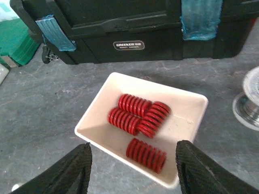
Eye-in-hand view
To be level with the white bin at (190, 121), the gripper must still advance 0.13 meters.
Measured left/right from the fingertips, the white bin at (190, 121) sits 0.09 meters to the right.
